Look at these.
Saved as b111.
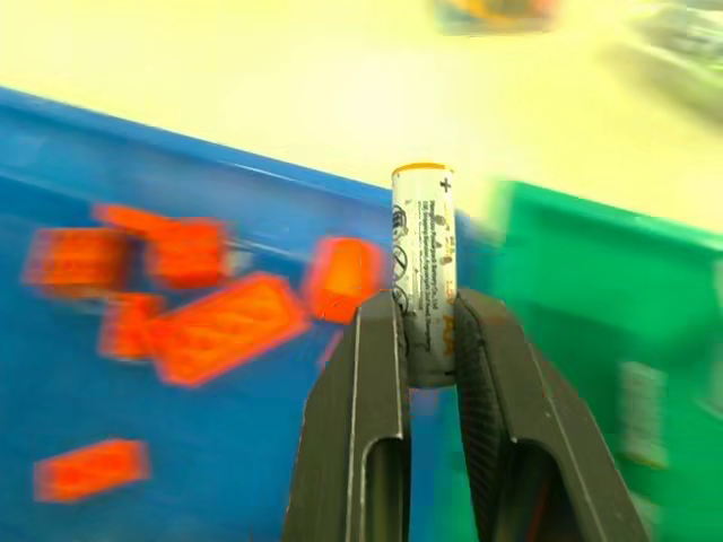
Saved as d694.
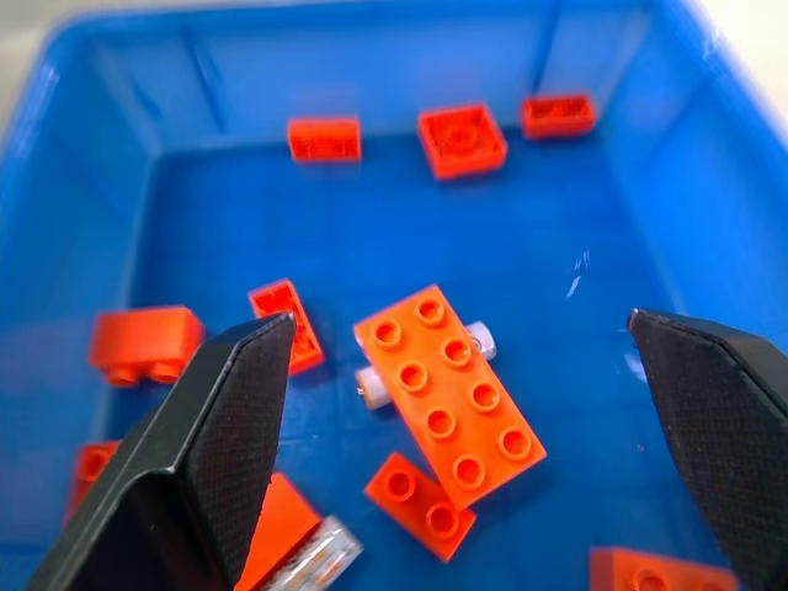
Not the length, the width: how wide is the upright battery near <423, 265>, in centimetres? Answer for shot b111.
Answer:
1.3 centimeters
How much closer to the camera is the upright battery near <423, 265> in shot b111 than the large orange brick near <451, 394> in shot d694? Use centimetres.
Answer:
5.9 centimeters
